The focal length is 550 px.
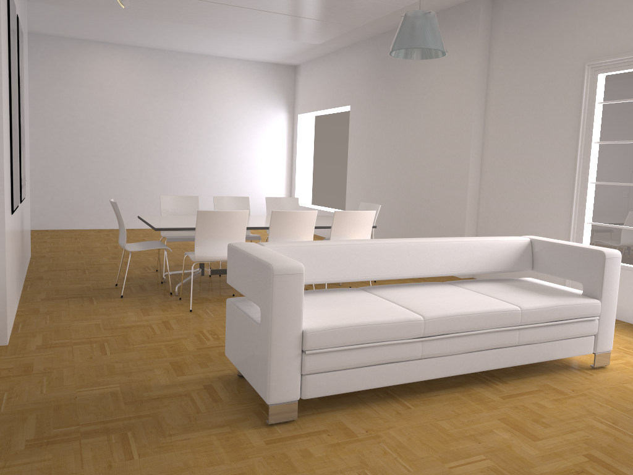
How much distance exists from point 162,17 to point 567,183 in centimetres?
565

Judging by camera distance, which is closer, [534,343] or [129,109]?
[534,343]

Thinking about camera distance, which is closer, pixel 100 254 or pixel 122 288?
pixel 122 288

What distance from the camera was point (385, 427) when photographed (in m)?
2.87

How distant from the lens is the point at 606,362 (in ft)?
12.8

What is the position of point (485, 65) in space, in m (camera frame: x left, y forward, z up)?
(-2.10, 6.82, 1.99)

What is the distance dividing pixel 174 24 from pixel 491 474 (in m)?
8.14

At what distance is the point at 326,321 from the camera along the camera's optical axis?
2.96 meters

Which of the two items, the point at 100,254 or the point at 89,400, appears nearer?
the point at 89,400

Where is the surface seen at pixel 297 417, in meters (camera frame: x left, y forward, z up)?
(0.10, 2.88, -1.01)

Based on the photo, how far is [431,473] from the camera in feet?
8.05

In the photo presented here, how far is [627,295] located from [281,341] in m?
3.95

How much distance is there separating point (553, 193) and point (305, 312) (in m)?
3.96

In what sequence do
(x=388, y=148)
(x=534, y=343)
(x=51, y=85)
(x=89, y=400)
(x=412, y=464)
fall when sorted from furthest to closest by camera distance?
(x=51, y=85) > (x=388, y=148) > (x=534, y=343) > (x=89, y=400) > (x=412, y=464)

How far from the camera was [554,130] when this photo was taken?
5.93m

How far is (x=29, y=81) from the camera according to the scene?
384 inches

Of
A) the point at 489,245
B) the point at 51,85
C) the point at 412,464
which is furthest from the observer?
the point at 51,85

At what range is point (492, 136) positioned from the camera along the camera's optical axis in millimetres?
6768

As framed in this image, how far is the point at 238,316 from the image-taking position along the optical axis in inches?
127

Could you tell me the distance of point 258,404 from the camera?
3094mm

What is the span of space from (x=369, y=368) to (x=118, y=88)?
906 centimetres

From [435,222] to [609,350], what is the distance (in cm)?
376

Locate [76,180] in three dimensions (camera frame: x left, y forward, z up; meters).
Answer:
(4.50, 10.26, 0.84)
